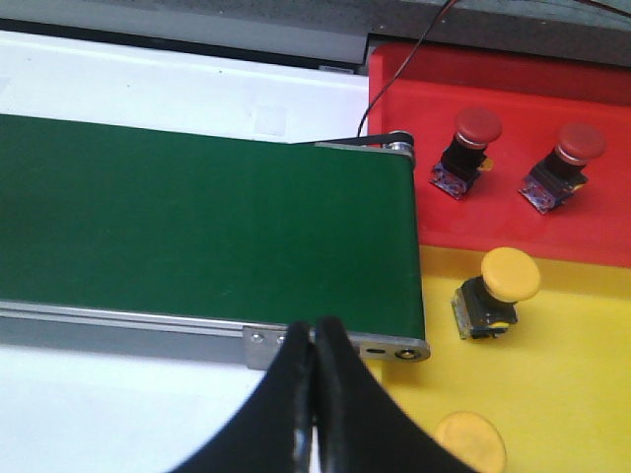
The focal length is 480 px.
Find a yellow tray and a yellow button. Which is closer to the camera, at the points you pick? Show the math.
Yellow tray: at (562, 395), depth ~ 34.3 cm
Yellow button: at (498, 292), depth ~ 30.6 cm
Depths: 30.6 < 34.3
Closer to the camera: yellow button
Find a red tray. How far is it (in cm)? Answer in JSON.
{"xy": [513, 211], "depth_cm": 43.6}
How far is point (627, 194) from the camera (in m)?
0.457
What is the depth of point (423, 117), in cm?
50.0
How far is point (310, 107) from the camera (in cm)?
50.2
